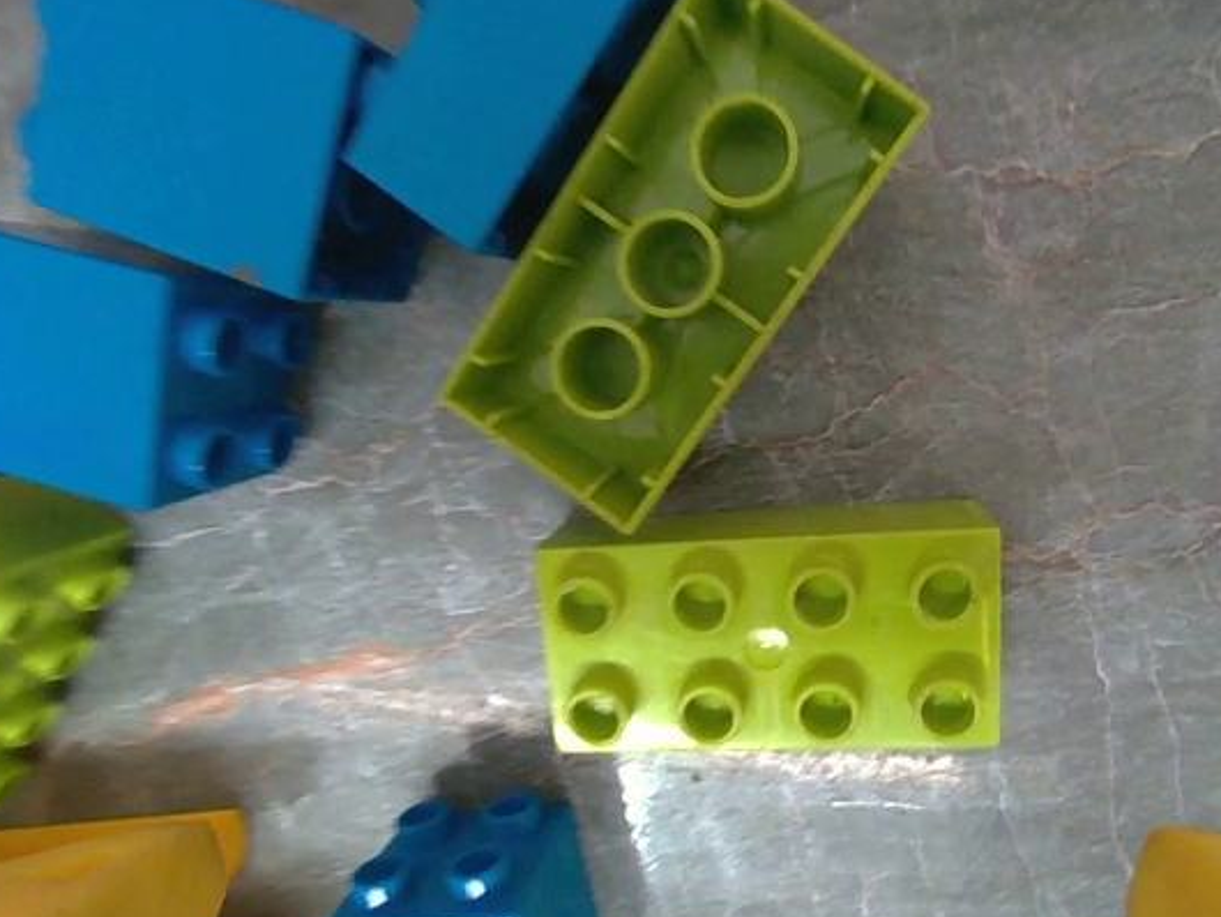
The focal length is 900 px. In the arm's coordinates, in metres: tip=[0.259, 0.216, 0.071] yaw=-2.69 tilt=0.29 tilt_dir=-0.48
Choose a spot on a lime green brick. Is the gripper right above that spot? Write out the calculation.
Lime green brick: pixel (31, 561)
Going straight down, the gripper lands at: (722, 732)
Offset right in the image ≈ -0.105 m
Offset up in the image ≈ 0.021 m
Image right, in the arm's axes = (cos(yaw), sin(yaw)) = (cos(-2.69), sin(-2.69)) = (-0.900, -0.436)
Image up, in the arm's axes = (-sin(yaw), cos(yaw)) = (0.436, -0.900)
Move = offset right · image right + offset up · image up = -0.105 · (-0.900, -0.436) + 0.021 · (0.436, -0.900) = (0.104, 0.027) m
New position = tip + move = (0.259, 0.216) + (0.104, 0.027) = (0.363, 0.243) m
Length of the move = √(0.104² + 0.027²) = 0.107 m
Lined up (within 0.02 m)? 0.107 ≥ 0.02, so no
